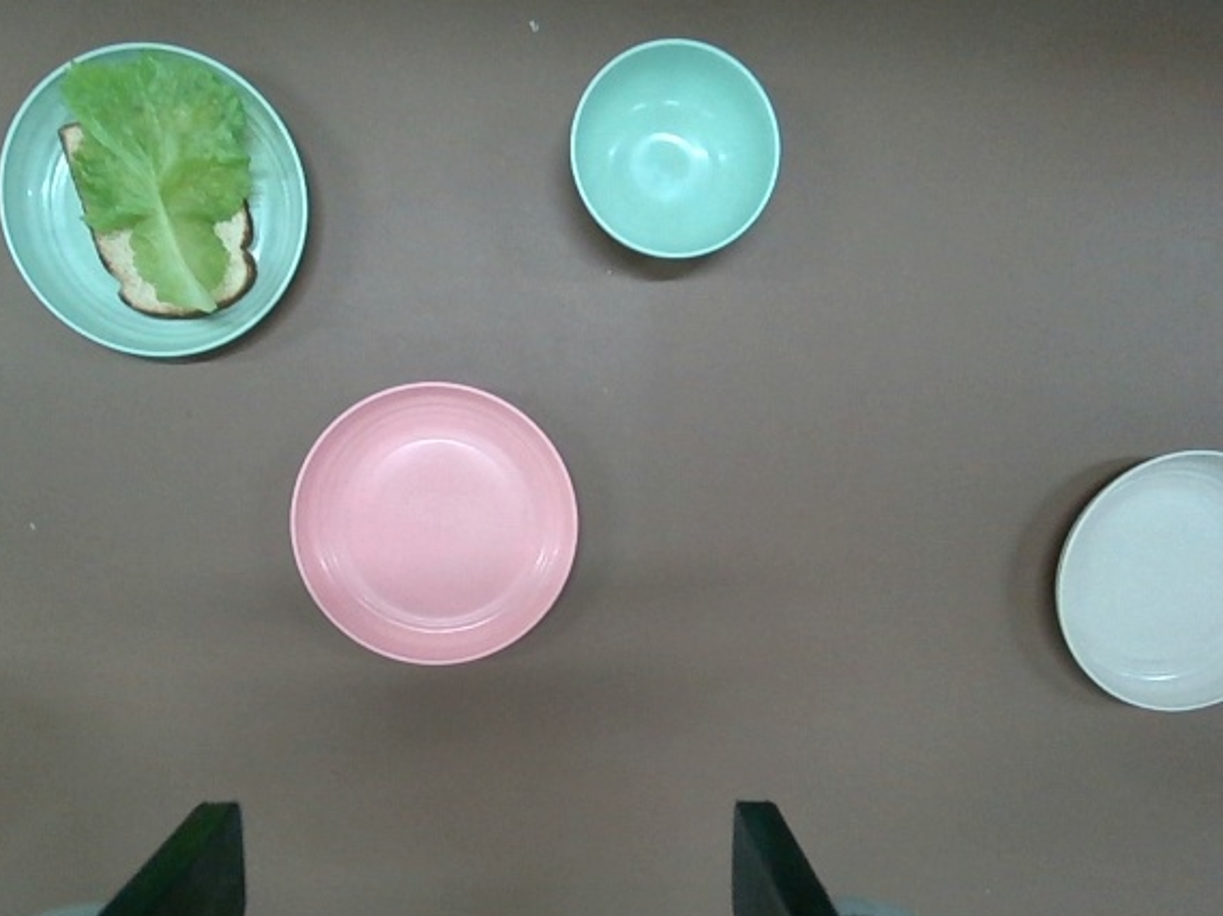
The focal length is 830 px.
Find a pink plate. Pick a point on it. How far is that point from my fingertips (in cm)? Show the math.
Where the fingertips would meet: at (490, 821), depth ≈ 16.4 cm
Pink plate: at (436, 524), depth ≈ 59.9 cm
Ahead = object depth - fingertip depth = 59.9 - 16.4 = 43.5 cm
Right of the fingertips ≈ -6.6 cm
Down from the fingertips ≈ -5.0 cm
Total distance = √(ahead² + right² + down²) = √(43.5² + (-6.6)² + (-5.0)²) = 44.3 cm
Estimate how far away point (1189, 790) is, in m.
0.65
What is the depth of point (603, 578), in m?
0.61
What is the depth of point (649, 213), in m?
0.57
